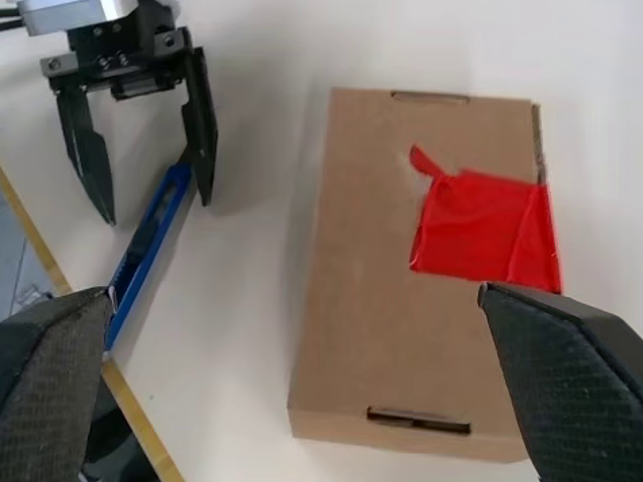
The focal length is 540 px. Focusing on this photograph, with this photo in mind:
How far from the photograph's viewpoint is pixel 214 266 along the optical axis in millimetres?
279

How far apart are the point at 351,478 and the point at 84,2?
224 millimetres

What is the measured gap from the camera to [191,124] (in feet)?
0.879

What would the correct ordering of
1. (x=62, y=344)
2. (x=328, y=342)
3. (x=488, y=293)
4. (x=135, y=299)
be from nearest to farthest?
(x=62, y=344)
(x=488, y=293)
(x=328, y=342)
(x=135, y=299)

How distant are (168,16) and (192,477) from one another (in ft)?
0.761

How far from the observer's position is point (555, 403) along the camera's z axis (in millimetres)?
80

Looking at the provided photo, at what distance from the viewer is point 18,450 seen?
0.193 feet

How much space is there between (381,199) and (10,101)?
251 mm

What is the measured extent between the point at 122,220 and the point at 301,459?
15.7 centimetres

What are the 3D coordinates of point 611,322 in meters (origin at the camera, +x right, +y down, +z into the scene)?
(0.040, 0.011, 0.078)

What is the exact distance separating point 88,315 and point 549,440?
0.075 meters

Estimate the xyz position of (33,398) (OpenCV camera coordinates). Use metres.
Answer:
(-0.036, 0.020, 0.063)

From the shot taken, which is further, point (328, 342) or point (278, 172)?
point (278, 172)

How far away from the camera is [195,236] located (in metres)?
0.287

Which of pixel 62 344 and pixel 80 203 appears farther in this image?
pixel 80 203

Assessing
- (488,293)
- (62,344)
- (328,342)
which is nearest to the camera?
(62,344)

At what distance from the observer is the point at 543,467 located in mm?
84

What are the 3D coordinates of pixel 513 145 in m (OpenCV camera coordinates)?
(0.084, -0.042, 0.244)

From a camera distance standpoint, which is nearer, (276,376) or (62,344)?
(62,344)

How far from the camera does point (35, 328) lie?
69 millimetres

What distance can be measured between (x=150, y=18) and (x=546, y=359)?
0.252 metres

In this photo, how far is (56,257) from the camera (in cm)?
26.7

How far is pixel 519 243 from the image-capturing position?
20.6 cm
